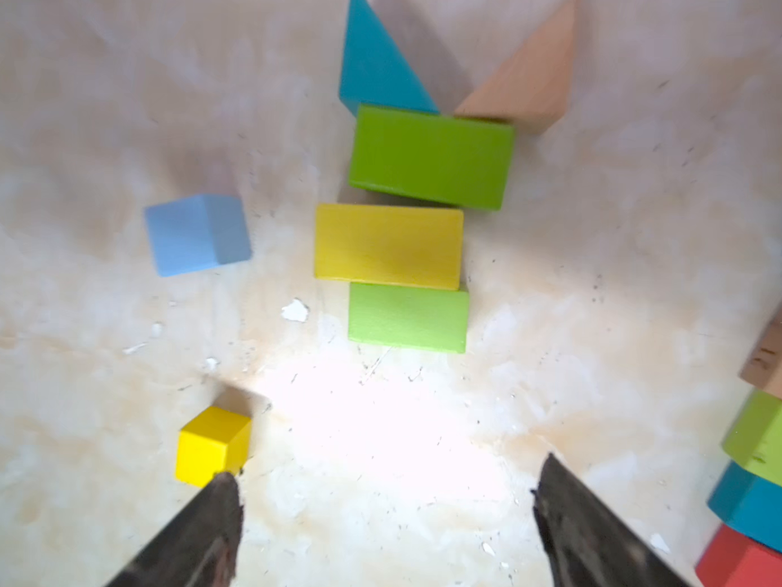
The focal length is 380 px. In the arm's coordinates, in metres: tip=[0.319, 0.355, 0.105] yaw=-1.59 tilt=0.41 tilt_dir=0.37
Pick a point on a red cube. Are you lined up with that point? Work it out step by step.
Red cube: at (752, 579)
Where the gripper would land: (422, 371)
Gap right in the image ~ 0.139 m
Gap up in the image ~ -0.069 m
Image right, in the arm's axes = (cos(yaw), sin(yaw)) = (cos(-1.59), sin(-1.59)) = (-0.019, -1.000)
Image up, in the arm's axes = (-sin(yaw), cos(yaw)) = (1.000, -0.019)
Move = gap right * image right + gap up * image up = 0.139 * (-0.019, -1.000) + (-0.069) * (1.000, -0.019) = (-0.072, -0.138) m
Target = tip + move = (0.319, 0.355) + (-0.072, -0.138) = (0.247, 0.217) m
Distance to move = sqrt((-0.072)**2 + (-0.138)**2) = 0.156 m
Lined up (within 0.02 m)? 0.156 >= 0.02, so no
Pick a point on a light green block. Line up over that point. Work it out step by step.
Light green block: at (441, 158)
Where the gripper would land: (422, 371)
Gap right in the image ~ 0.009 m
Gap up in the image ~ 0.088 m
Image right, in the arm's axes = (cos(yaw), sin(yaw)) = (cos(-1.59), sin(-1.59)) = (-0.019, -1.000)
Image up, in the arm's axes = (-sin(yaw), cos(yaw)) = (1.000, -0.019)
Move = gap right * image right + gap up * image up = 0.009 * (-0.019, -1.000) + 0.088 * (1.000, -0.019) = (0.088, -0.011) m
Target = tip + move = (0.319, 0.355) + (0.088, -0.011) = (0.407, 0.344) m
Distance to move = sqrt(0.088**2 + (-0.011)**2) = 0.089 m
Already lined up (within 0.02 m)? 0.089 >= 0.02, so no
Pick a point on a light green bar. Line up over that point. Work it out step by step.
Light green bar: at (396, 316)
Where the gripper would land: (422, 371)
Gap right in the image ~ -0.009 m
Gap up in the image ~ 0.030 m
Image right, in the arm's axes = (cos(yaw), sin(yaw)) = (cos(-1.59), sin(-1.59)) = (-0.019, -1.000)
Image up, in the arm's axes = (-sin(yaw), cos(yaw)) = (1.000, -0.019)
Move = gap right * image right + gap up * image up = -0.009 * (-0.019, -1.000) + 0.030 * (1.000, -0.019) = (0.030, 0.008) m
Target = tip + move = (0.319, 0.355) + (0.030, 0.008) = (0.349, 0.363) m
Distance to move = sqrt(0.030**2 + 0.008**2) = 0.031 m
Already lined up (within 0.02 m)? 0.031 >= 0.02, so no
